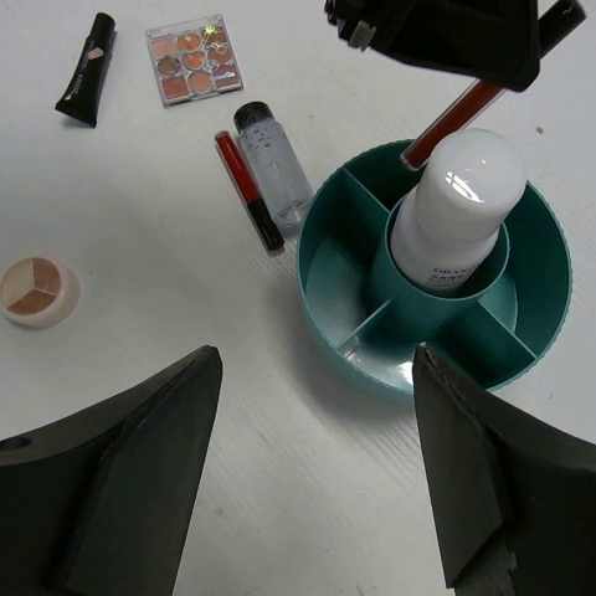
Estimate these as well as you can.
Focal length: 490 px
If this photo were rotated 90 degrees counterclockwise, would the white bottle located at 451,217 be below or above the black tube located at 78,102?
Above.
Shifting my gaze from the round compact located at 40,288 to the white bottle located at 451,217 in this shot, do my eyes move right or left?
Right.
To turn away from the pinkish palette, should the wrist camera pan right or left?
Right.
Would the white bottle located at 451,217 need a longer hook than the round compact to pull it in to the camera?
No.
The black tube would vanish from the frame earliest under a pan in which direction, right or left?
Right.
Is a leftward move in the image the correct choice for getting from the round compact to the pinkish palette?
No.
